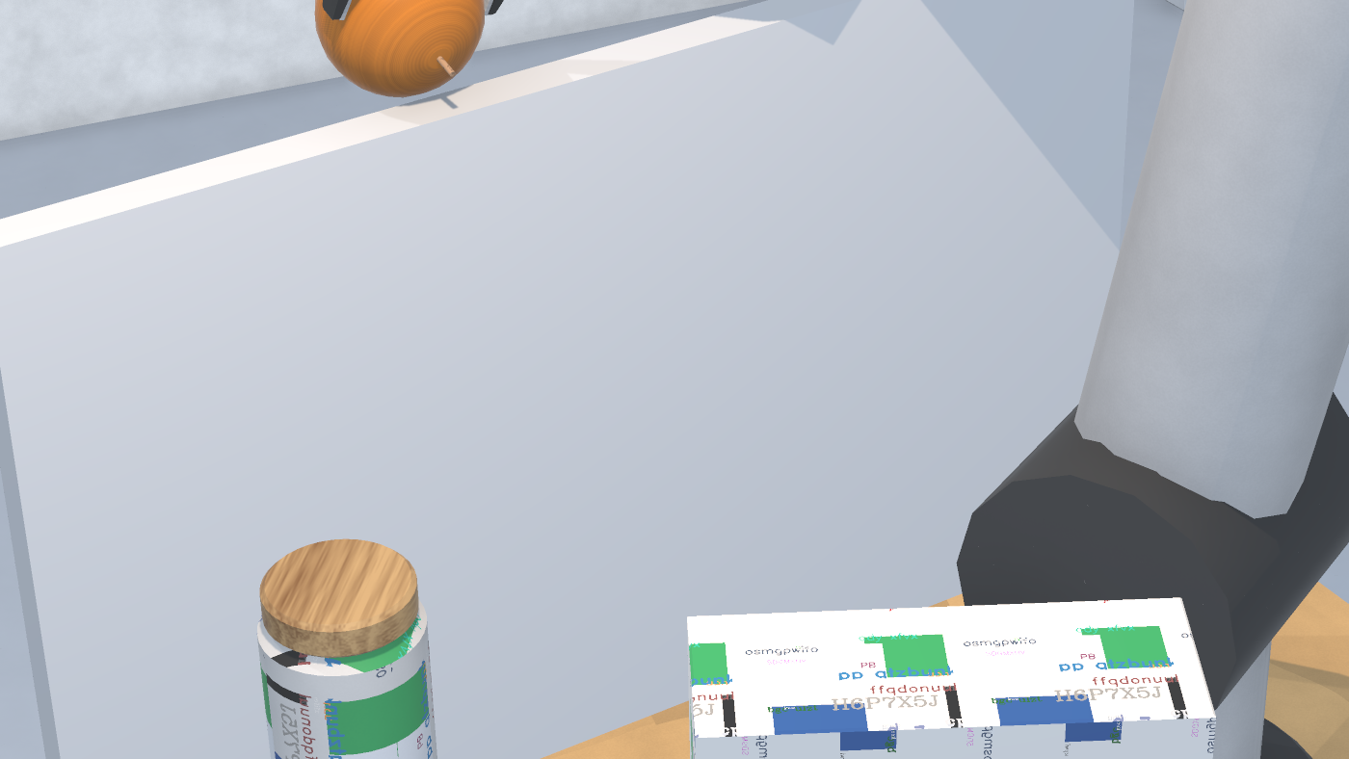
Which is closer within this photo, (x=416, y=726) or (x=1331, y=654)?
(x=416, y=726)

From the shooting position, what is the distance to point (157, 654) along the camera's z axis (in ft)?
4.316

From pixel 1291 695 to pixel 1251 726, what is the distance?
0.521ft

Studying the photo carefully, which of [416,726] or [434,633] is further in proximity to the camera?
[434,633]

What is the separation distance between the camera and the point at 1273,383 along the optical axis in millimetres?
1098

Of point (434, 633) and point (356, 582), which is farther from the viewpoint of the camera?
point (434, 633)

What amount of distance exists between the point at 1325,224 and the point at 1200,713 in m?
0.177

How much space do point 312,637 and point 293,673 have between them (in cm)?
1.9

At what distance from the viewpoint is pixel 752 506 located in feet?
4.779

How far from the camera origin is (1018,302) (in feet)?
4.884

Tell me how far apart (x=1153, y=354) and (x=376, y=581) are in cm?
29.8

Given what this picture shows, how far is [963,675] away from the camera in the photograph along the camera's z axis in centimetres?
100.3

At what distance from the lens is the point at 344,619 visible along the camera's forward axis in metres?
1.172

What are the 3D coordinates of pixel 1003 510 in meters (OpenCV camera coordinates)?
(0.117, 0.046, 1.150)

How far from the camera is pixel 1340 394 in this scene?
3208 millimetres

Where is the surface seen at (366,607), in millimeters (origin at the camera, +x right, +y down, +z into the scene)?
(-112, 83, 1179)

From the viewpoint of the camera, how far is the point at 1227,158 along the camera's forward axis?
1.052 m
